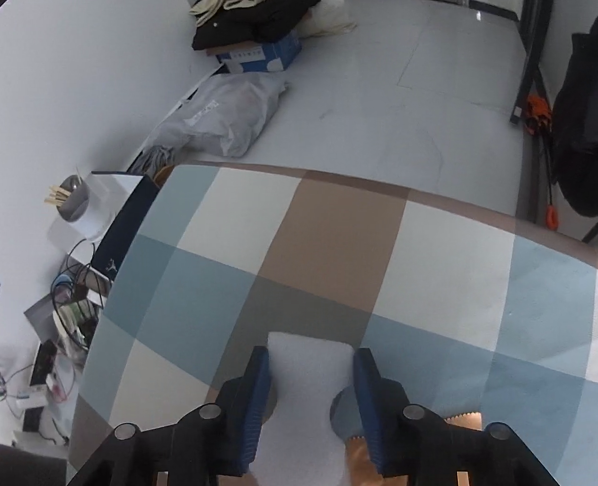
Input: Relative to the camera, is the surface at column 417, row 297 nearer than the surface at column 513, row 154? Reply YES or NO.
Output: YES
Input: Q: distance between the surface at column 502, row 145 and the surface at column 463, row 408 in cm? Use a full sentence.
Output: The distance separating the surface at column 502, row 145 and the surface at column 463, row 408 is roughly 84.0 cm.
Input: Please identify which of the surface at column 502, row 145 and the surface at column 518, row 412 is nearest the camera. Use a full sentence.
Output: Looking at the surface at column 502, row 145 and the surface at column 518, row 412, what sits nearer the lens is the surface at column 518, row 412.
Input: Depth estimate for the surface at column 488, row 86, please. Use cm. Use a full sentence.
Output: From where the picture was taken, the surface at column 488, row 86 is about 79.4 cm away.
